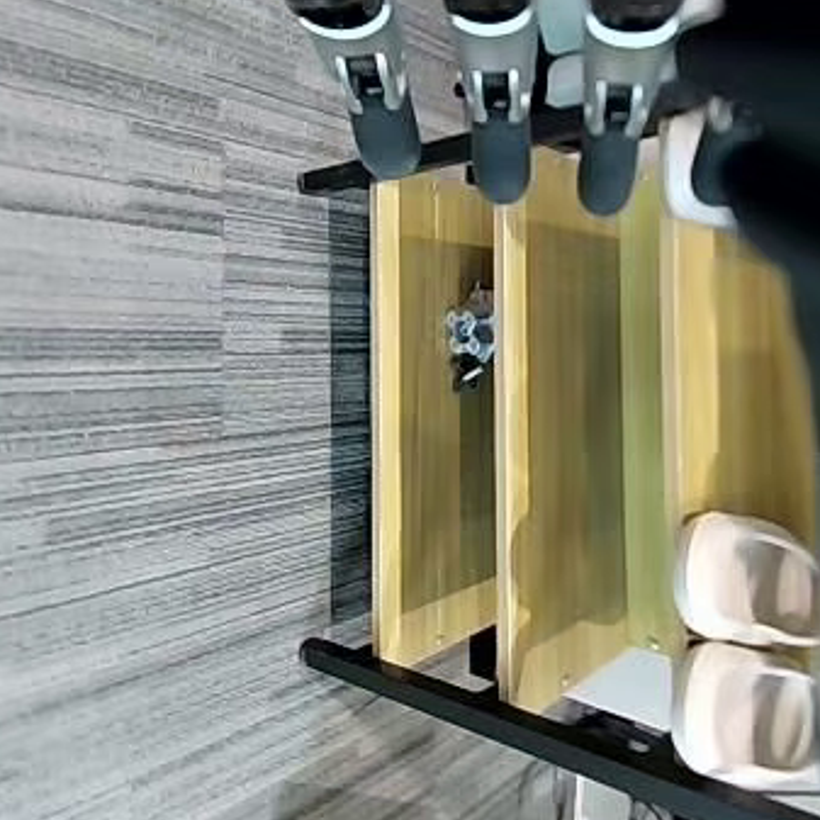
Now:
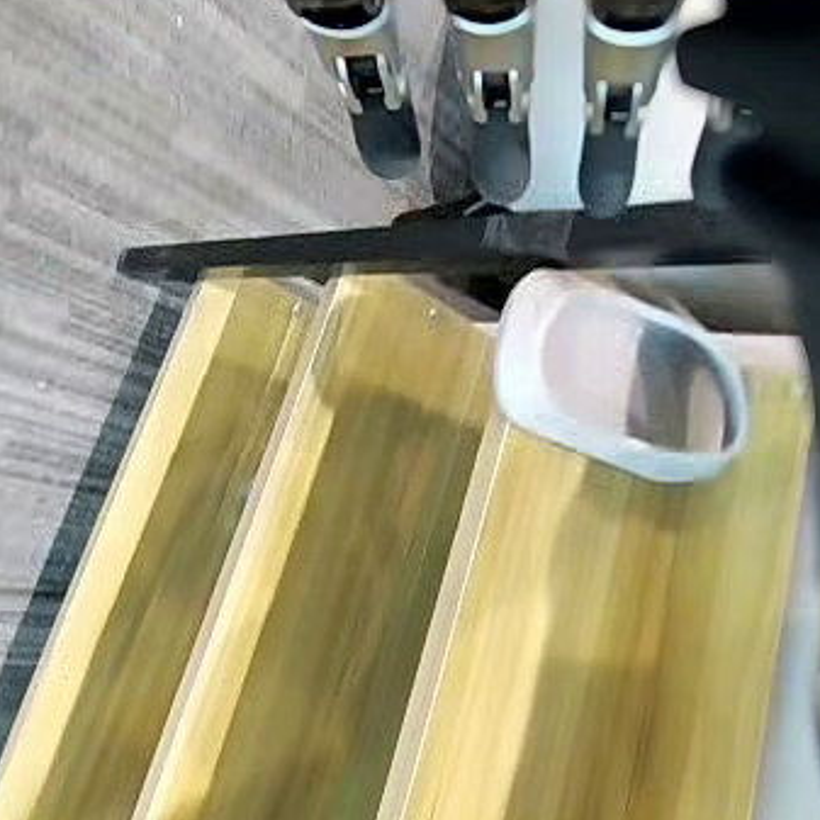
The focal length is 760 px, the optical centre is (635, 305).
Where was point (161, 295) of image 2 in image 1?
[331, 203]
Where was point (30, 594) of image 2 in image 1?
[330, 426]
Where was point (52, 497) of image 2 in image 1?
[319, 361]
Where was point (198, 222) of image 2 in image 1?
[333, 139]
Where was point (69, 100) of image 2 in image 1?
[226, 72]
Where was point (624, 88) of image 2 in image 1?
on the gripper
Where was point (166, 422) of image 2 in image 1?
[389, 290]
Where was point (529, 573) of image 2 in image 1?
[695, 315]
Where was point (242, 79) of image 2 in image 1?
hidden
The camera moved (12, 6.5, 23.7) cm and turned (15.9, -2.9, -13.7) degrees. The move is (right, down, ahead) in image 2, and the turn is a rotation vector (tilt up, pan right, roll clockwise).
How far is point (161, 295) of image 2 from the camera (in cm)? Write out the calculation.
Match in image 1: (331, 203)
Lens distortion: small
Corrected for the turn = (331, 203) rotated by (-15.9, 2.9, 13.7) degrees = (384, 350)
Parallax in x = 384 − 161 = 223 px
Pixels from centre = 384 − 635 = -251 px
Depth = (focal length × move right − pixels from centre × move ahead) ÷ parallax = (760 × 12 − (-251) × 23.7) ÷ 223 = (9120 − (-5948.7)) ÷ 223 = 15068.7 ÷ 223 = 67.6 cm
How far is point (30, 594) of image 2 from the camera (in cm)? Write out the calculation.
Match in image 1: (330, 426)
Lens distortion: small
Corrected for the turn = (330, 426) rotated by (-15.9, 2.9, 13.7) degrees = (307, 572)
Parallax in x = 307 − 30 = 277 px
Pixels from centre = 307 − 635 = -328 px
Depth = (focal length × move right − pixels from centre × move ahead) ÷ parallax = (760 × 12 − (-328) × 23.7) ÷ 277 = (9120 − (-7773.6)) ÷ 277 = 16893.6 ÷ 277 = 61.0 cm
